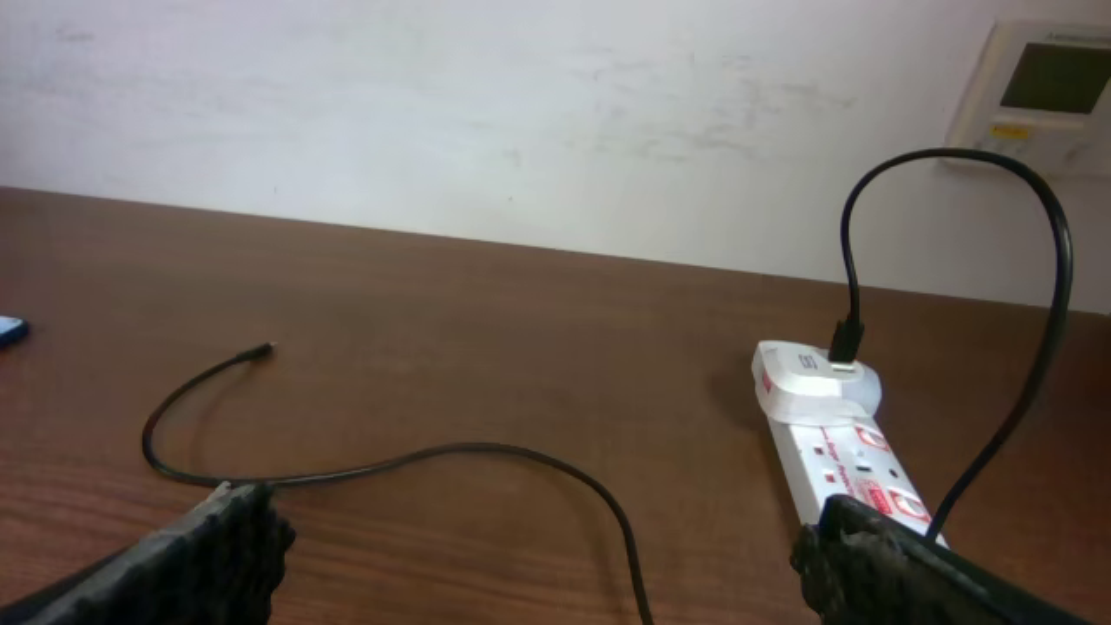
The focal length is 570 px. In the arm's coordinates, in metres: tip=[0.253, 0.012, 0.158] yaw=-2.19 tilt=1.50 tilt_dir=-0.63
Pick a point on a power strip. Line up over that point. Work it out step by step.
Power strip: at (820, 396)
Going straight down, the gripper lands: below the image
Error right in the image: about 0.175 m
Error up in the image: about 0.211 m
Image right, in the arm's axes = (cos(yaw), sin(yaw)) = (cos(-2.19), sin(-2.19)) = (-0.580, -0.814)
Image up, in the arm's axes = (-sin(yaw), cos(yaw)) = (0.814, -0.580)
Move = error right * image right + error up * image up = 0.175 * (-0.580, -0.814) + 0.211 * (0.814, -0.580) = (0.070, -0.265) m
New position = tip + move = (0.253, 0.012) + (0.070, -0.265) = (0.323, -0.253) m
Length of the move = sqrt(0.070^2 + (-0.265)^2) = 0.274 m
Lined up already (within 0.02 m)? 0.274 >= 0.02, so no
